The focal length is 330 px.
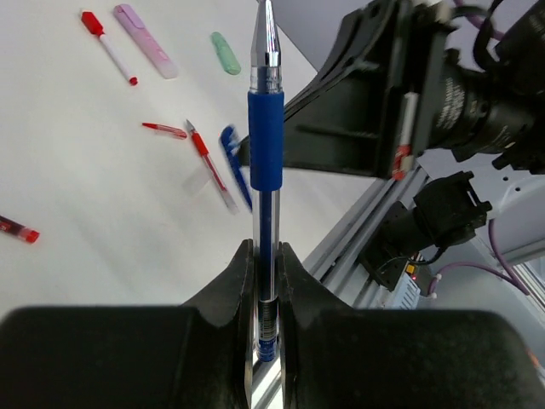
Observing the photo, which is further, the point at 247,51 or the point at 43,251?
the point at 247,51

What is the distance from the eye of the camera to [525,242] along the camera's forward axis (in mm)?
706

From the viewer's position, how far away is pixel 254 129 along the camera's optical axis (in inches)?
3.64

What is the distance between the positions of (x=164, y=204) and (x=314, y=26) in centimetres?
63.2

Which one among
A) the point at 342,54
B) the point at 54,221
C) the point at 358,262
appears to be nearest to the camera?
the point at 342,54

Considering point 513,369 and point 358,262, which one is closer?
point 513,369

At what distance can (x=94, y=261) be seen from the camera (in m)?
0.28

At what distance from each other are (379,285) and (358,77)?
1.156ft

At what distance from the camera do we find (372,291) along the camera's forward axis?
1.492 ft

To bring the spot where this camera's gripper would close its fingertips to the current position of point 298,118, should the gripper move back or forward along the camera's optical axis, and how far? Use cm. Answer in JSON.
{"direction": "forward", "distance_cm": 3.2}

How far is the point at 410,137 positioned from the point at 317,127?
0.175 ft

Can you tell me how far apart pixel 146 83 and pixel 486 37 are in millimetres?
356

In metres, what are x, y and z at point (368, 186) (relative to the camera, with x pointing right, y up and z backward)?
(0.169, 0.038, -0.595)

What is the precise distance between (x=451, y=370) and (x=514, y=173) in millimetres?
471

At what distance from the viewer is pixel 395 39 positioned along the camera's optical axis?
0.18m

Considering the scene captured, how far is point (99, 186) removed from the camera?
0.31 m

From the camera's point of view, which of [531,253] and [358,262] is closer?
[358,262]

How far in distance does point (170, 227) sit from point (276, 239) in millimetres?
238

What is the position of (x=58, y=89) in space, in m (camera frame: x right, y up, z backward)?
(-0.219, 0.120, -0.334)

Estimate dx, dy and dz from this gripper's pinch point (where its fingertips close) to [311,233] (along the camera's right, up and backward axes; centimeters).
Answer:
(5.2, -1.6, -29.5)

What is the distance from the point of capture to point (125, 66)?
39.3 cm

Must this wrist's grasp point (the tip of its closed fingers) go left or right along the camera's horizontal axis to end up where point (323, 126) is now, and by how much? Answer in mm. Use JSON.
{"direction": "right", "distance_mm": 30}

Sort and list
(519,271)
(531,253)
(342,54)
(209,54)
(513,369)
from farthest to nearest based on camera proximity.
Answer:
(519,271), (531,253), (209,54), (342,54), (513,369)

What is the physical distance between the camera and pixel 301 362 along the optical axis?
5.6 cm

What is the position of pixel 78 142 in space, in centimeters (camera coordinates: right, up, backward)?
(-18.9, 6.3, -31.8)

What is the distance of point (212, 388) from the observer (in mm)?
55

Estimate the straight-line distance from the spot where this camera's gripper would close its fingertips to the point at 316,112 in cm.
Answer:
8.4
